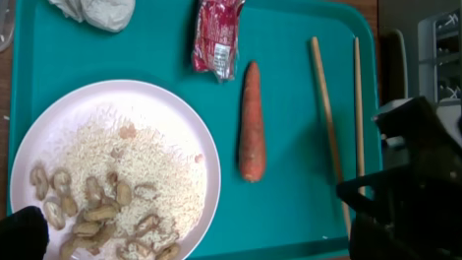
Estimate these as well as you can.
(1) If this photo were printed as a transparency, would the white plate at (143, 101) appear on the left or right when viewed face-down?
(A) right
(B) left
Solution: (A) right
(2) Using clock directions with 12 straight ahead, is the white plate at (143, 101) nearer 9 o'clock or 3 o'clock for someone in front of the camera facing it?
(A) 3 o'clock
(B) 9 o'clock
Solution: (A) 3 o'clock
